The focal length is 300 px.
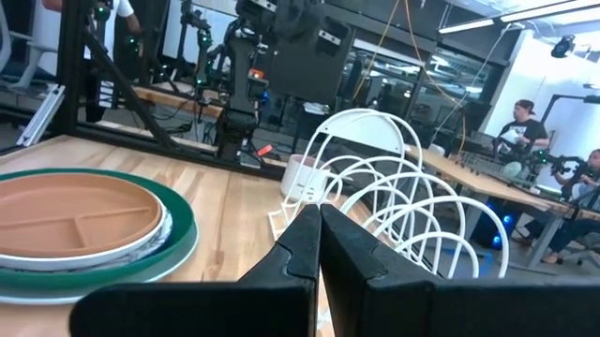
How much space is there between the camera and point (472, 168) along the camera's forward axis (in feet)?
11.058

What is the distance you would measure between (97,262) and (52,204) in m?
0.140

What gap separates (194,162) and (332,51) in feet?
1.383

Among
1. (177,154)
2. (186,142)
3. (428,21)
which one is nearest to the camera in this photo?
(177,154)

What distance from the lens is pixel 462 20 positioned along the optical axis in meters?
4.273

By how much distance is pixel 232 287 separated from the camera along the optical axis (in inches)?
1.36

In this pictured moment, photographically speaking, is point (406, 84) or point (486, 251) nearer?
point (486, 251)

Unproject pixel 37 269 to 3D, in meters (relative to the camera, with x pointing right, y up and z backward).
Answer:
(-0.230, -0.091, -0.267)

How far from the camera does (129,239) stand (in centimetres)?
32.2

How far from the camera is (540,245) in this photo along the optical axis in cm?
288.9

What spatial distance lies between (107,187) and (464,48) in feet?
16.559

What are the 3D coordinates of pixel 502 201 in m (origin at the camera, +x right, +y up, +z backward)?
(2.003, -0.350, -2.987)

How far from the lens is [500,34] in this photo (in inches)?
166.69

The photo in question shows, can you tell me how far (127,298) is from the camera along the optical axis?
1.34 inches

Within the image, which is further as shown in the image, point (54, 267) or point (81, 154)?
point (81, 154)

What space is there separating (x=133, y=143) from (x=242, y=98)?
0.272 metres

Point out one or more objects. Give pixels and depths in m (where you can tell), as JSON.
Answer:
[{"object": "small mug", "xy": [303, 176]}, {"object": "small brown divided plate", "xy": [69, 214], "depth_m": 0.357}]

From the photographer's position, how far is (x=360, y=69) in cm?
458.4
